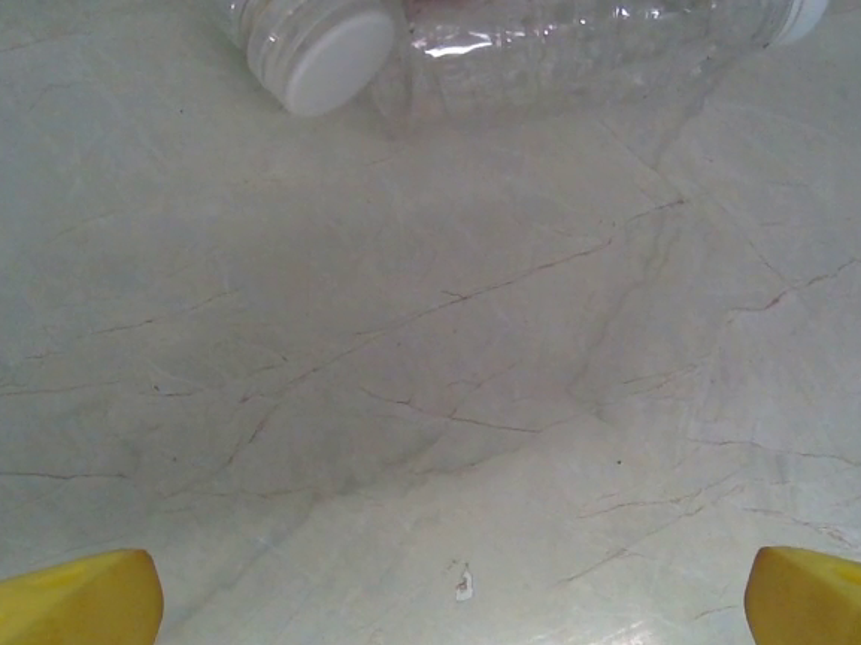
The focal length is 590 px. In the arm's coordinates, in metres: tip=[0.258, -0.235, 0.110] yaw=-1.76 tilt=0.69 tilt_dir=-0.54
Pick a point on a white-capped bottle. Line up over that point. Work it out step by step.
White-capped bottle: pixel (330, 54)
Where the gripper would land: (370, 528)
Offset right in the picture ≈ -0.020 m
Offset up in the picture ≈ 0.125 m
Picture right, in the arm's axes = (cos(yaw), sin(yaw)) = (cos(-1.76), sin(-1.76)) = (-0.188, -0.982)
Picture up, in the arm's axes = (-sin(yaw), cos(yaw)) = (0.982, -0.188)
Move = offset right * picture right + offset up * picture up = -0.020 * (-0.188, -0.982) + 0.125 * (0.982, -0.188) = (0.127, -0.004) m
New position = tip + move = (0.258, -0.235) + (0.127, -0.004) = (0.385, -0.239) m
Distance to move = sqrt(0.127^2 + (-0.004)^2) = 0.127 m
Lined up before the move (within 0.02 m)? 0.127 >= 0.02, so no
